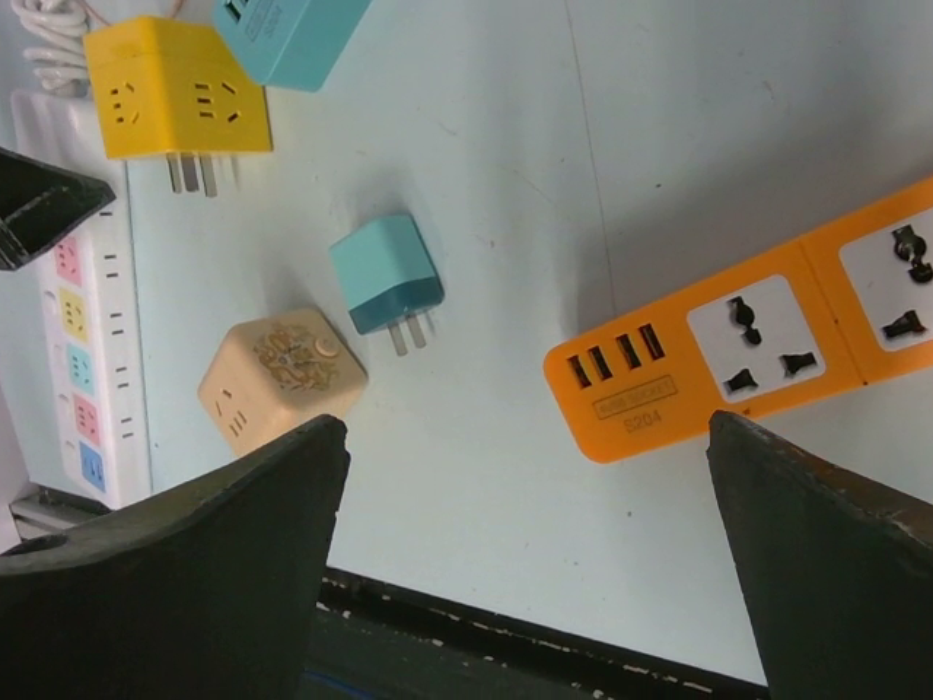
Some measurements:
Subtracting the camera distance of the yellow adapter seen at column 177, row 98 from that of the white power strip seen at column 88, row 285, is the result negative or positive?
Positive
Is `depth(the yellow adapter seen at column 177, row 98) - depth(the white power strip seen at column 88, row 285)` negative or positive?
Negative
To centre the yellow adapter seen at column 177, row 98 in a zoomed-in view, which direction should the image itself be dragged, left or right?
Right
If the yellow adapter seen at column 177, row 98 slid a bit rightward in the camera's view, would the room between it and the gripper become smaller or larger?
Smaller
